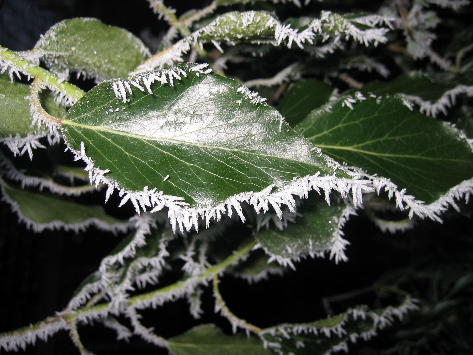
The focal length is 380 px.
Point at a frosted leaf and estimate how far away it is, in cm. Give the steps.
Pixel: (194, 141)
Opposite edges: (62, 122), (367, 181)
Apparent span = √((367 - 62)² + (181 - 122)²) = 311 px
Actual span ≈ 6.0 cm
Distance = focal length × actual span / apparent span = 380 × 6.0 / 311 = 7.3 cm
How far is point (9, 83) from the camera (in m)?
0.081
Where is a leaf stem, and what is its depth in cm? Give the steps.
Pixel: (229, 312)
Opposite edges: (213, 275), (256, 333)
Apparent span = √((256 - 213)² + (333 - 275)²) = 72 px
Actual span ≈ 2.3 cm
Distance = focal length × actual span / apparent span = 380 × 2.3 / 72 = 12.1 cm
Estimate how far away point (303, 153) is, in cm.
7.2
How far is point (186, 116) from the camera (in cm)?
7.4
